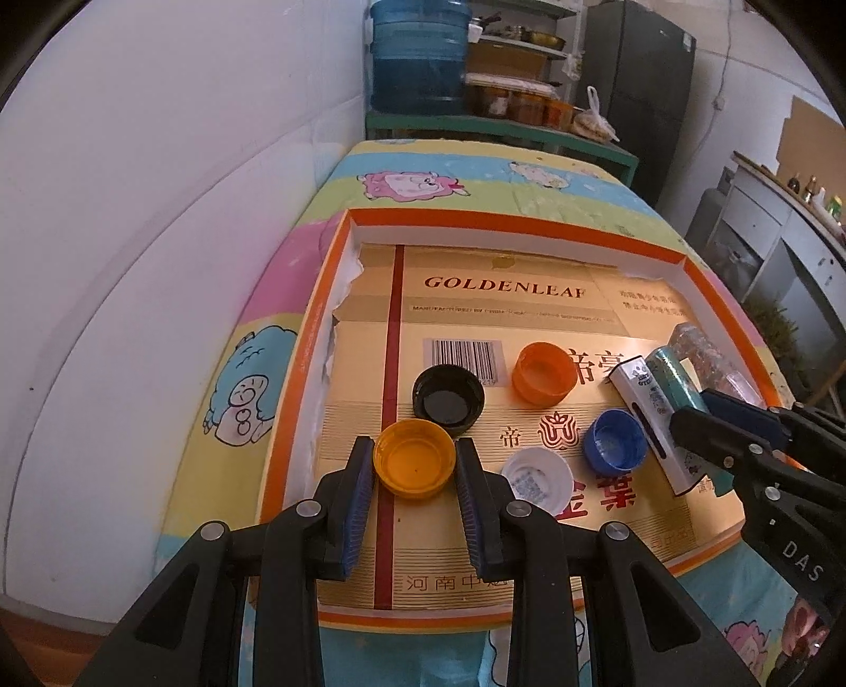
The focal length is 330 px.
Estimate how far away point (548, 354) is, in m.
0.152
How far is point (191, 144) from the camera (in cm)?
11.4
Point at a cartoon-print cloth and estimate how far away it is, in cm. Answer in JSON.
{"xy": [423, 175], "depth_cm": 35.3}
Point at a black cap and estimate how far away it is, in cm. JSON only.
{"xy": [448, 402], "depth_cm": 14.2}
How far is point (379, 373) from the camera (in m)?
0.153
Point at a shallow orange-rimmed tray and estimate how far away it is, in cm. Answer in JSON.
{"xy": [529, 226], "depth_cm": 21.5}
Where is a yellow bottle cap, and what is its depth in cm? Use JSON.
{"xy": [414, 458], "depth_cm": 12.3}
